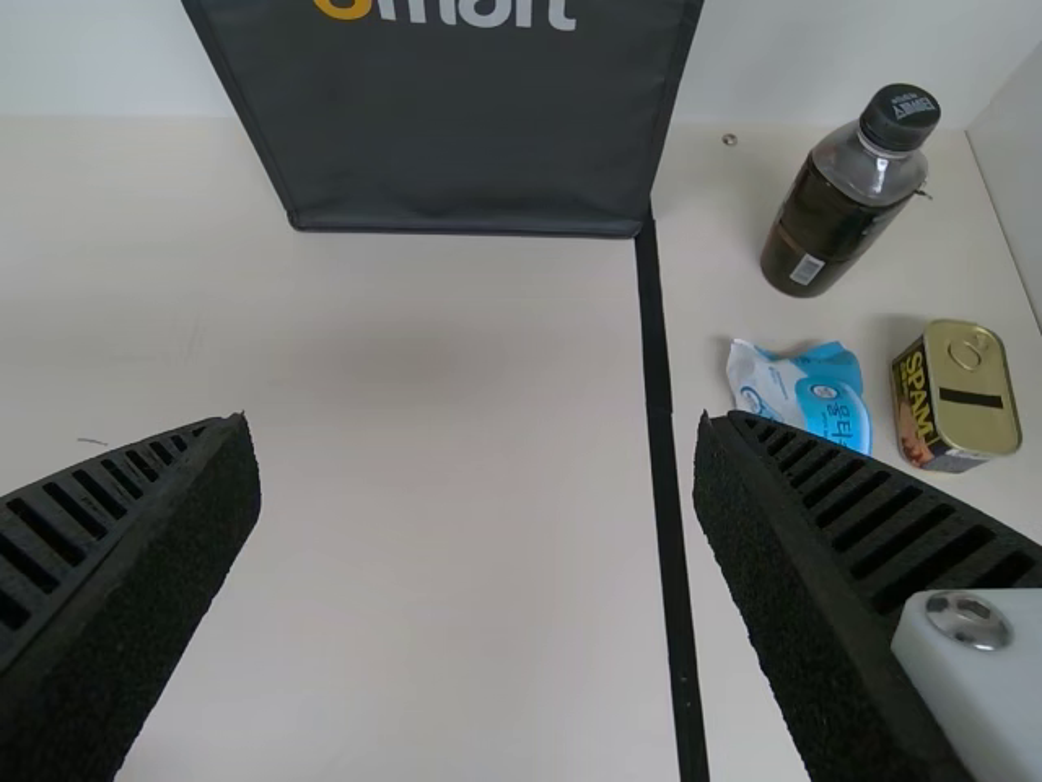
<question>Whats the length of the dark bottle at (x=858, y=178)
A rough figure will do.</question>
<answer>17 centimetres</answer>
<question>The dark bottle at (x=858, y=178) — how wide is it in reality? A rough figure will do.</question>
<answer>7 centimetres</answer>
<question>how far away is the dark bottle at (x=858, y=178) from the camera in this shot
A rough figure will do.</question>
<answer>40 centimetres</answer>
